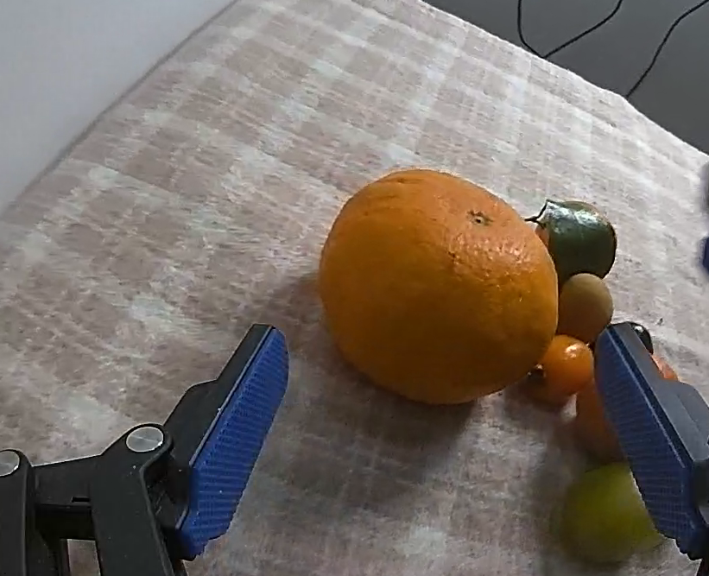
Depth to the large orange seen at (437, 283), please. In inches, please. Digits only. 5.2
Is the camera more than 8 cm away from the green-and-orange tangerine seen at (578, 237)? Yes
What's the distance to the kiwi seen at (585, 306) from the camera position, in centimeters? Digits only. 18.3
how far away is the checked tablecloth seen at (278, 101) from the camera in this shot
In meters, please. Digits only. 0.228
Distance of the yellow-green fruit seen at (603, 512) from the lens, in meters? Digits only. 0.136
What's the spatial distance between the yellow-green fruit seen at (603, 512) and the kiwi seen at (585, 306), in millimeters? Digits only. 79
